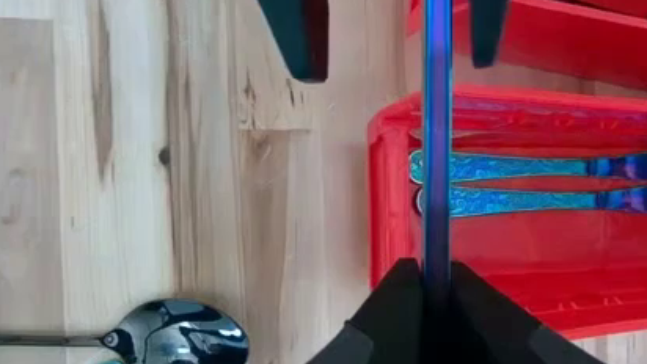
For this photo, is the point at (443, 174) or the dark spoon at (175, 342) closer to the camera?
=> The point at (443, 174).
So how far away from us is the point at (314, 123) in this picture? A rough figure will do.
=> 29 centimetres.
distance from camera to the point at (313, 316)? A rough figure will do.
=> 28 centimetres.
What depth does the camera see the point at (567, 261) at? A rough figure will do.
=> 29 centimetres.
Depth of the point at (179, 137) from the viewer? A rough figure will do.
=> 28 centimetres.
how far between the dark spoon at (175, 342) and the point at (443, 174)
A rough figure will do.
=> 21 centimetres.
What is the distance between the point at (567, 261) and the point at (314, 123), measured point to point? A rough figure will do.
=> 17 centimetres.
